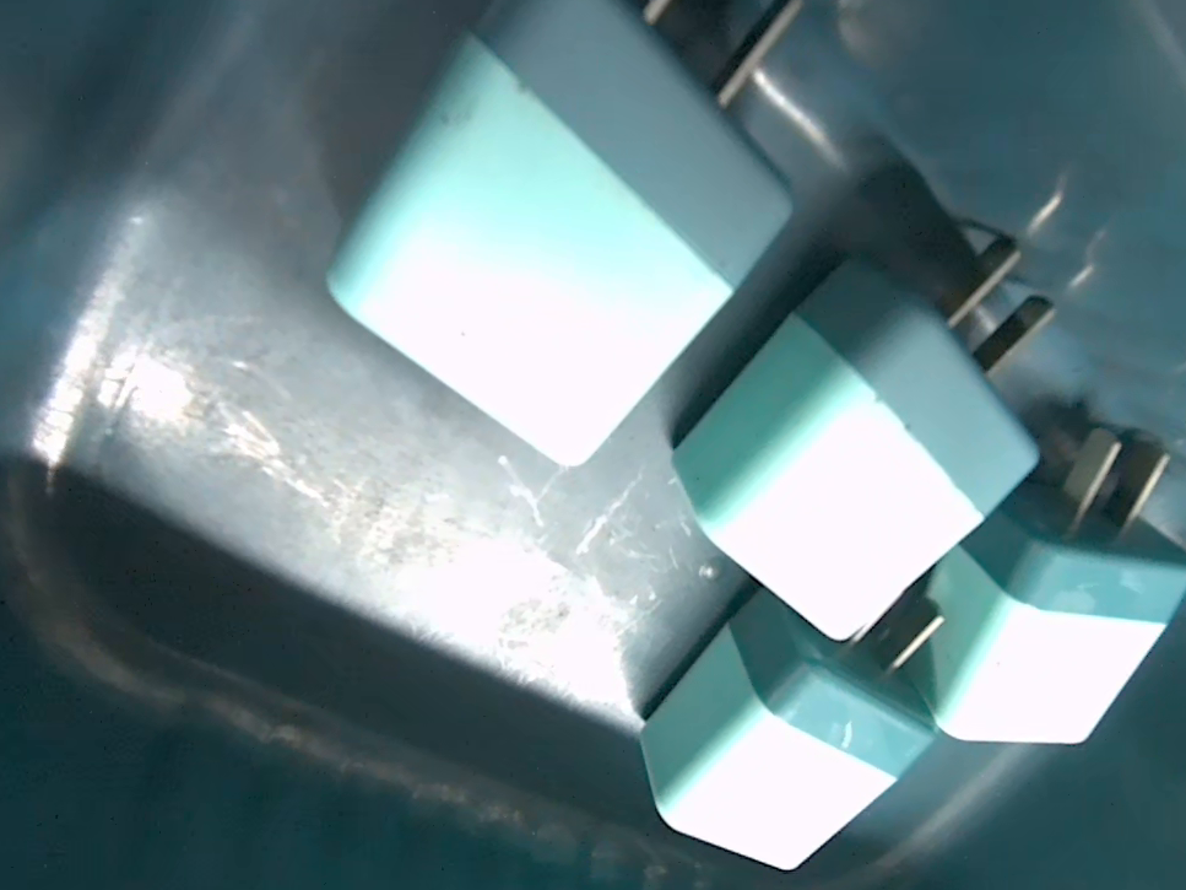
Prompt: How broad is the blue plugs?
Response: 3.9 cm

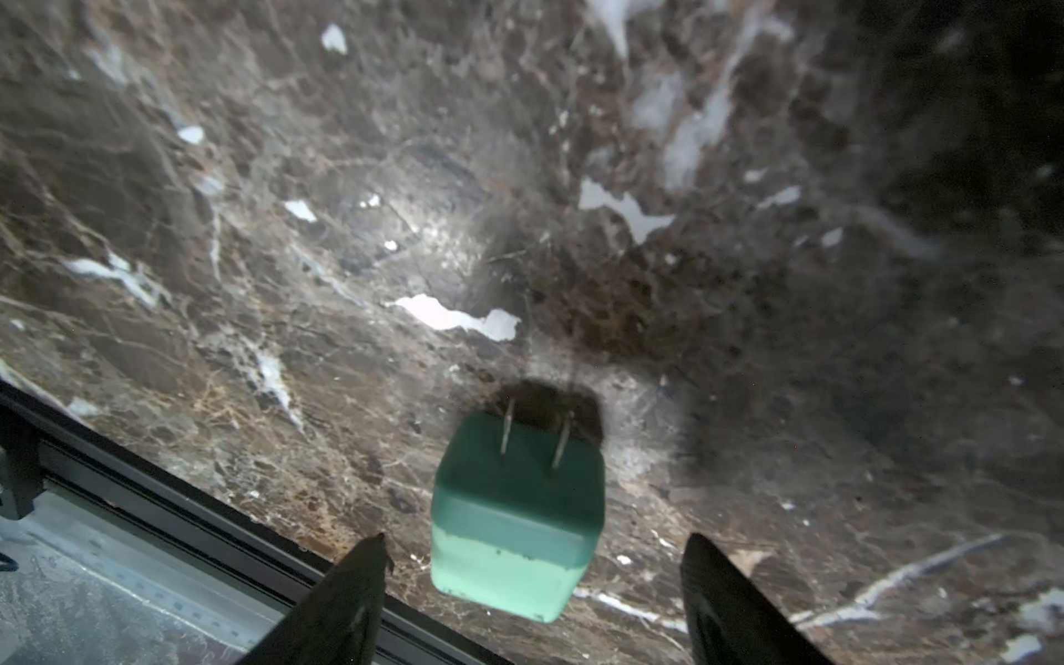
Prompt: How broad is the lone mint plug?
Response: 4.1 cm

